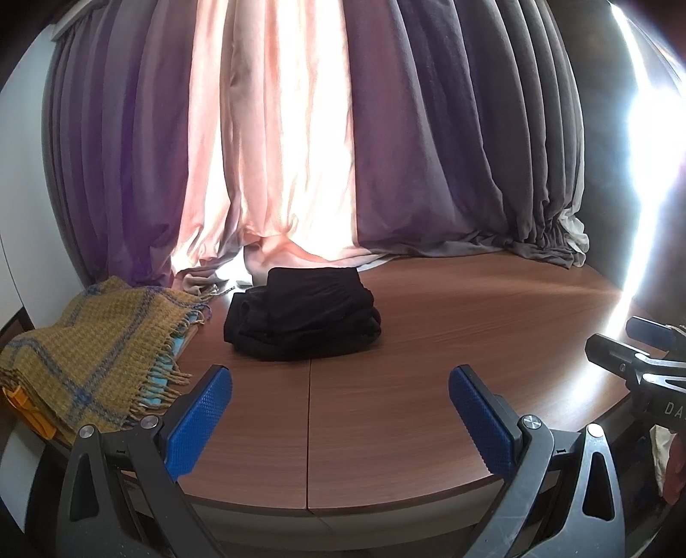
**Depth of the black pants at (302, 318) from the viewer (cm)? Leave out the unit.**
43

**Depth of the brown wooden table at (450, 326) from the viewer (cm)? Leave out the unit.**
47

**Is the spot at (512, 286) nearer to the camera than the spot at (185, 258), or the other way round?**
spot at (512, 286)

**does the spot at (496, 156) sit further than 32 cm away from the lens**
yes

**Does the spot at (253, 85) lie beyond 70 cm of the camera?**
no

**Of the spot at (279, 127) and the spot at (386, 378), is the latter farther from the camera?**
no

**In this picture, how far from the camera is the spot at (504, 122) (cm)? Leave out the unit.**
51

